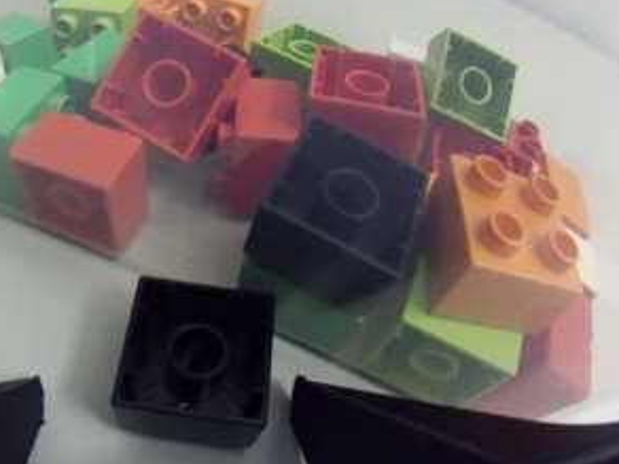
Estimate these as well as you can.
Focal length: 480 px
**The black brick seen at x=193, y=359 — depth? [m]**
0.101 meters

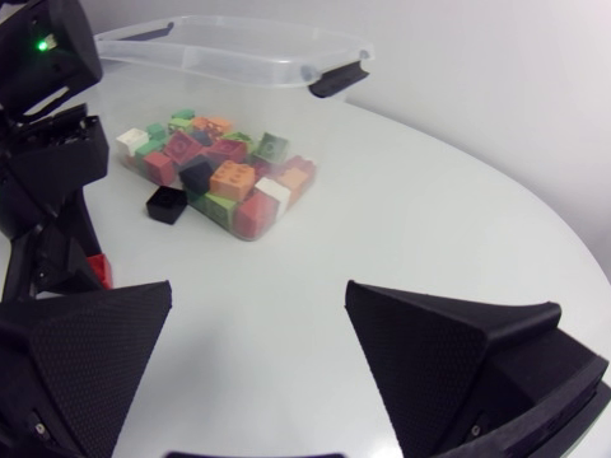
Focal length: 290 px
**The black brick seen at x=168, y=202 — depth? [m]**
0.264 meters

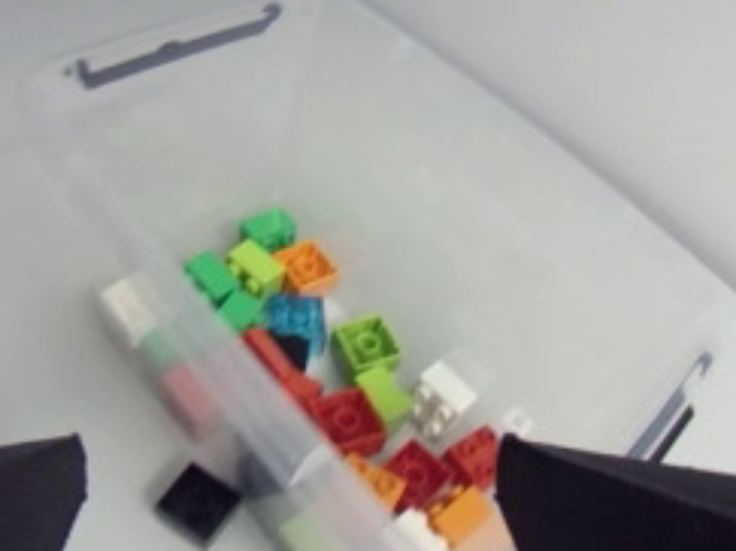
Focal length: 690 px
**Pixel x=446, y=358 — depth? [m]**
0.388 meters

